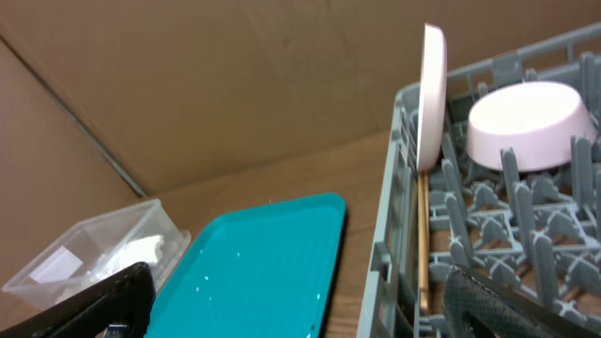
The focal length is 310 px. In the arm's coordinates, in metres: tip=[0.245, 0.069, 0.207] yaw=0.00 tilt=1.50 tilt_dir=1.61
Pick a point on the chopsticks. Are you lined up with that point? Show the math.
Chopsticks: at (423, 243)
Spot straight below the gripper: below the image
Offset right in the image ≈ 0.053 m
Offset up in the image ≈ 0.167 m
Image right, in the arm's axes = (cos(yaw), sin(yaw)) = (cos(0.00), sin(0.00)) = (1.000, 0.000)
Image up, in the arm's axes = (-sin(yaw), cos(yaw)) = (0.000, 1.000)
Move = offset right * image right + offset up * image up = 0.053 * (1.000, 0.000) + 0.167 * (0.000, 1.000) = (0.053, 0.167) m
New position = tip + move = (0.245, 0.069) + (0.053, 0.167) = (0.298, 0.236) m
Distance to move = sqrt(0.053^2 + 0.167^2) = 0.175 m
Lined up (within 0.02 m)? 0.175 >= 0.02, so no
